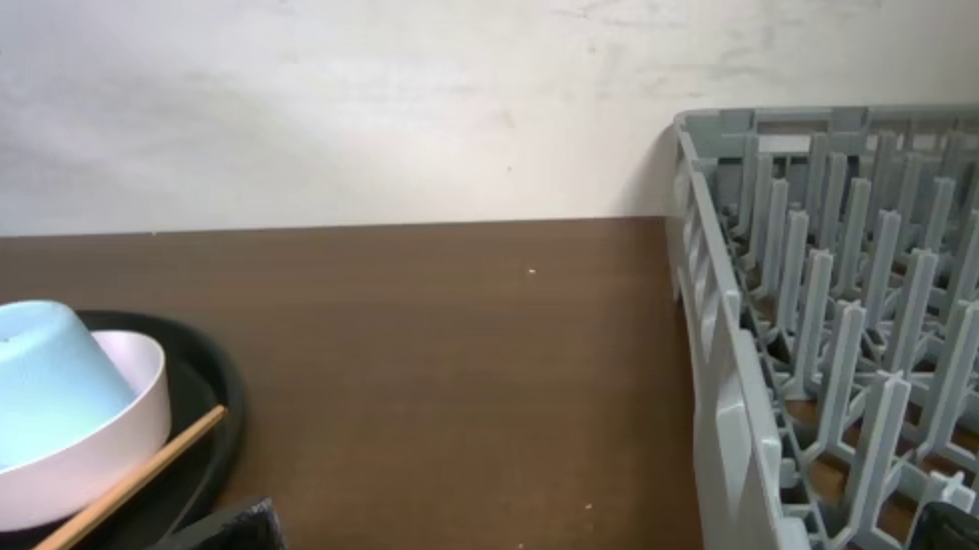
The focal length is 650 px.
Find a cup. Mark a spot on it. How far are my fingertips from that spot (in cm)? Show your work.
Where the fingertips would meet: pixel (586, 531), depth ~ 9.5 cm
Cup: pixel (40, 387), depth ~ 30.5 cm
Forward = object depth - fingertip depth = 30.5 - 9.5 = 21.0 cm
Right of the fingertips ~ -25.9 cm
Down from the fingertips ~ 1.0 cm
Straight-line distance = sqrt(forward**2 + right**2 + down**2) = sqrt(21.0**2 + (-25.9)**2 + 1.0**2) = 33.4 cm
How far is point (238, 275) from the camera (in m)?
0.554
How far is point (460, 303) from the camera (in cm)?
49.9
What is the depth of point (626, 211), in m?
0.630
